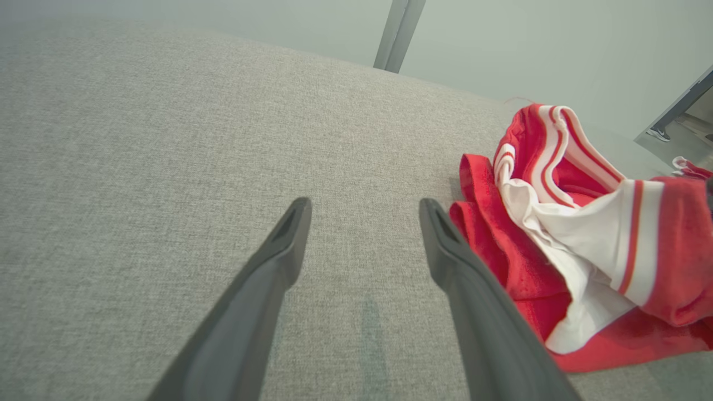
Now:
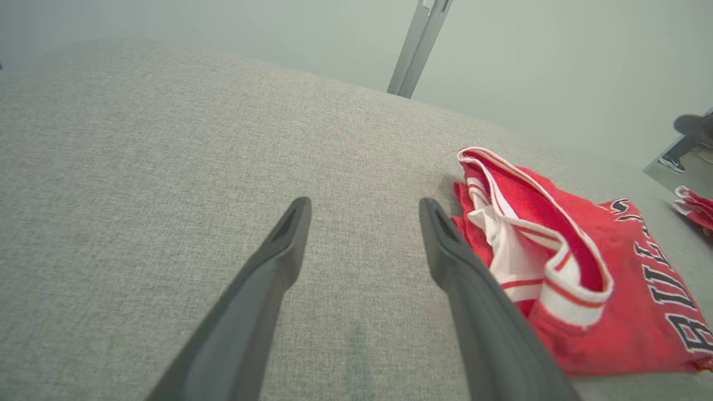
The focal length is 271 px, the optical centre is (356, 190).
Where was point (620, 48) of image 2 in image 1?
[613, 14]
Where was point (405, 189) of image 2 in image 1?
[397, 174]
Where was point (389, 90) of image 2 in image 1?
[375, 64]
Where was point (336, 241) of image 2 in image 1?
[320, 240]
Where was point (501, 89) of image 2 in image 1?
[491, 62]
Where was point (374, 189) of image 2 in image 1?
[361, 175]
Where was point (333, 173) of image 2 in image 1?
[314, 159]
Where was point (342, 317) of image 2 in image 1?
[331, 329]
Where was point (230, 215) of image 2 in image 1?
[193, 216]
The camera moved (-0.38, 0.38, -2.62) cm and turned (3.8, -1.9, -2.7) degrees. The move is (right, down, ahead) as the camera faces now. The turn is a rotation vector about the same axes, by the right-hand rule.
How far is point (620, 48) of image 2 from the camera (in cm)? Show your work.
Same point in image 1: (613, 14)
Lens distortion: too large to triangulate
Depth ≈ 66.8 cm
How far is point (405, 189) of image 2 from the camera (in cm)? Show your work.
Same point in image 1: (397, 174)
Lens distortion: small
Without the rotation = (397, 174) rotated by (-3.8, 1.9, 2.7) degrees = (406, 194)
Disparity in y = 194 − 189 = 5 px, too small to triangulate
Depth ≈ 24.1 cm
